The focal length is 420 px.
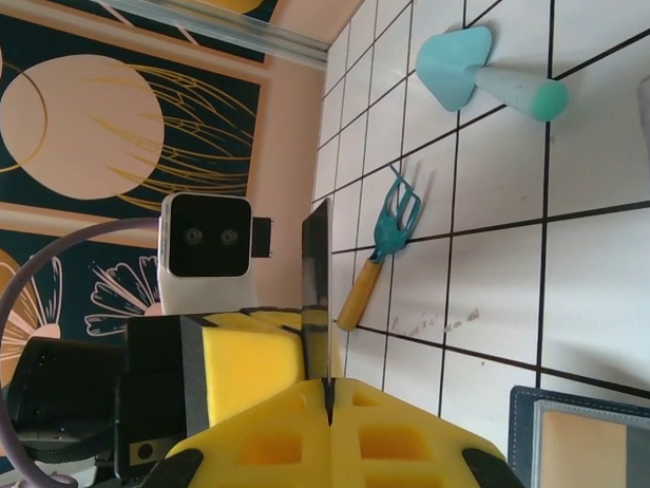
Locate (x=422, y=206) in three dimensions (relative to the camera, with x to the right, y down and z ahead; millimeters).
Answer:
(100, -38, 429)

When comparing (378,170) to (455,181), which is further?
(378,170)

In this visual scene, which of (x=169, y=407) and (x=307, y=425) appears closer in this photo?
(x=307, y=425)

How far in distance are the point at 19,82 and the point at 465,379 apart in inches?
31.34

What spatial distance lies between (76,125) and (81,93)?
57 millimetres

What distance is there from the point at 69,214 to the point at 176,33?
0.39 meters

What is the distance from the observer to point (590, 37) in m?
0.27

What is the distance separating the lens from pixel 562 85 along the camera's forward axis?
262 millimetres

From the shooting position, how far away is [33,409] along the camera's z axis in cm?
20.8

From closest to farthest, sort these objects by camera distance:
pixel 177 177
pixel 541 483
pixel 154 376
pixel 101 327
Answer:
pixel 154 376
pixel 541 483
pixel 101 327
pixel 177 177

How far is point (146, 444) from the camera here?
17.4 cm

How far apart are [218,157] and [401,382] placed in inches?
21.63

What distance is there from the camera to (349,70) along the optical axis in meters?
0.68

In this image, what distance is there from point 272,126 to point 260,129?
1.06 inches

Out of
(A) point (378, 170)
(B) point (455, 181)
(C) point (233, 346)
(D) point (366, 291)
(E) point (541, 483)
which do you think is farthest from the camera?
(A) point (378, 170)

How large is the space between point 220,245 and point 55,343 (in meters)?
0.12

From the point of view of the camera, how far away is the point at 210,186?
0.77 metres

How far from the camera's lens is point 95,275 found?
26.92 inches

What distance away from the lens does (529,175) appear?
303 mm

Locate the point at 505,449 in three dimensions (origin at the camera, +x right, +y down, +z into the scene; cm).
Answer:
(12.6, 14.3, 28.7)

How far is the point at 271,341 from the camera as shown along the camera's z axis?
0.427ft

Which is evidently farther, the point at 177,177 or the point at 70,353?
the point at 177,177

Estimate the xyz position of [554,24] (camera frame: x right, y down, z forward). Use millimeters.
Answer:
(165, -157, 300)
